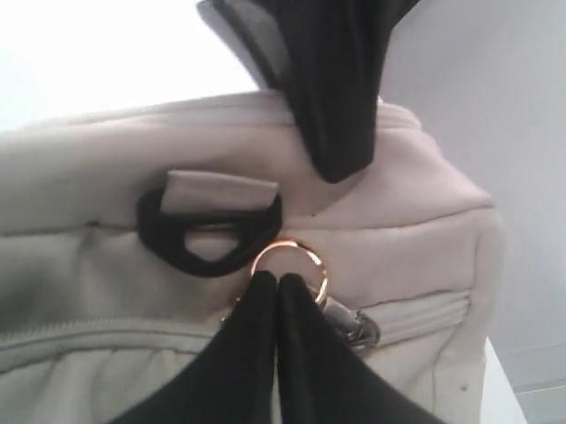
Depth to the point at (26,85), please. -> 0.286 m
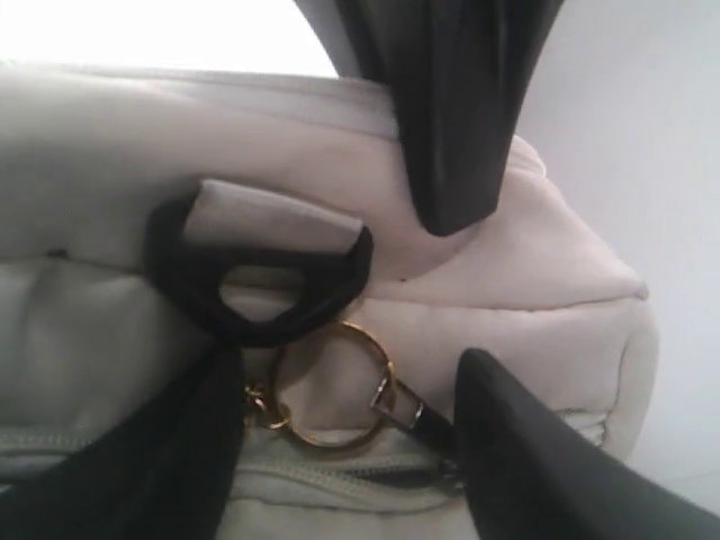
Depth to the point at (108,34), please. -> 0.302 m
